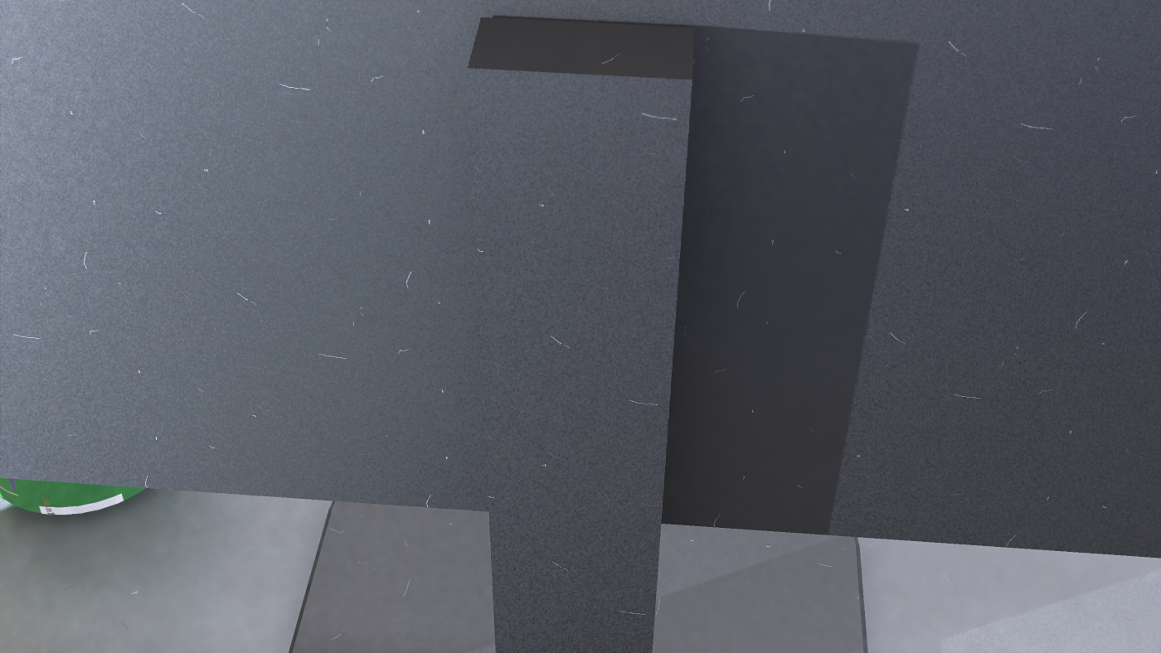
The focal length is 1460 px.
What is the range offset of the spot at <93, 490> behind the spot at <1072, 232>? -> Just about 0.196m.
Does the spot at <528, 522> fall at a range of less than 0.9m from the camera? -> Yes.
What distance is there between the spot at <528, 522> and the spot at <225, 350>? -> roughly 0.111m
